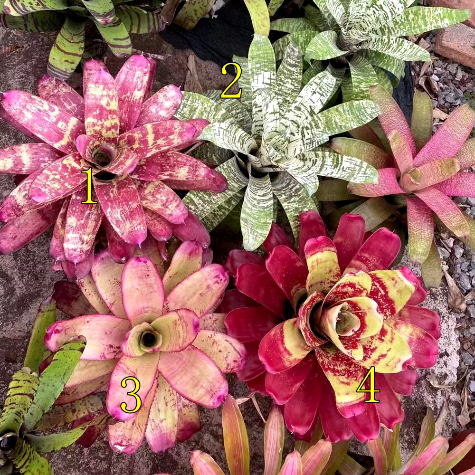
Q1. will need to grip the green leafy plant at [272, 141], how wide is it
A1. 39.6 cm

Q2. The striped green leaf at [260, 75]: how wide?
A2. 4.6 cm

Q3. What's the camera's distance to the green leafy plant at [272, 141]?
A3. 116.5 cm

